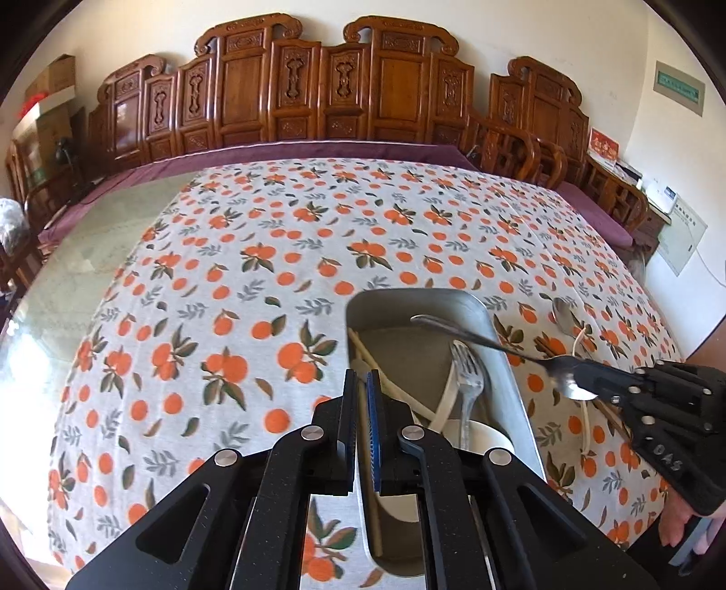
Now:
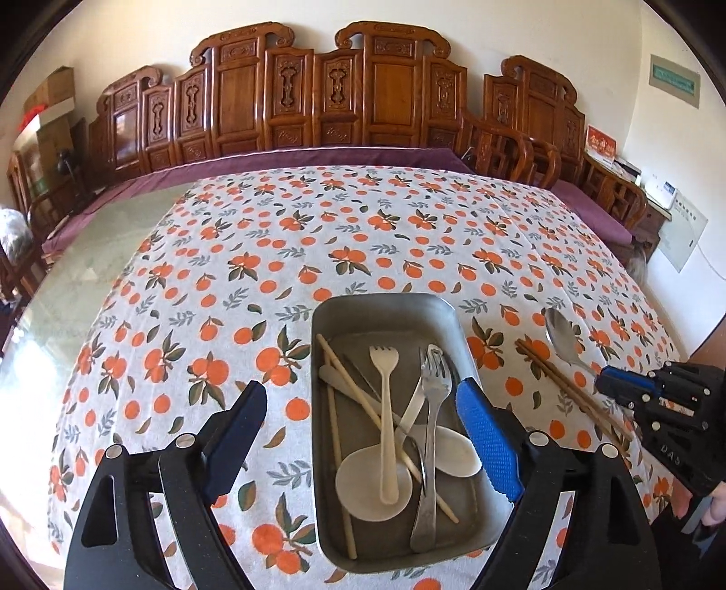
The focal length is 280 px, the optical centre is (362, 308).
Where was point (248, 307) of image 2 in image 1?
[266, 300]
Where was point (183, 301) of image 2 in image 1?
[193, 293]
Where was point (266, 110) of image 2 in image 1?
[271, 102]
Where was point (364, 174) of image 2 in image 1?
[375, 168]
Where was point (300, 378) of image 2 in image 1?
[326, 375]
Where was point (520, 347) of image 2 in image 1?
[539, 344]
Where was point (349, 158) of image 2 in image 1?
[355, 151]
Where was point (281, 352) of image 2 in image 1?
[304, 348]
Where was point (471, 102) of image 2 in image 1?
[477, 101]
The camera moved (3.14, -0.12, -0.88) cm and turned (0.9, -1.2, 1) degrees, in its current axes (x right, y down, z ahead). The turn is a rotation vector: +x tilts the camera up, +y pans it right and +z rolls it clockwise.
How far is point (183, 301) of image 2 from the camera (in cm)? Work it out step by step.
Same point in image 1: (193, 293)
Lens distortion: too large to triangulate
Depth ≈ 30.0 cm
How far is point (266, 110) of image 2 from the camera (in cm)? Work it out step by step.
Same point in image 1: (271, 102)
Lens distortion: too large to triangulate
Depth ≈ 97.7 cm
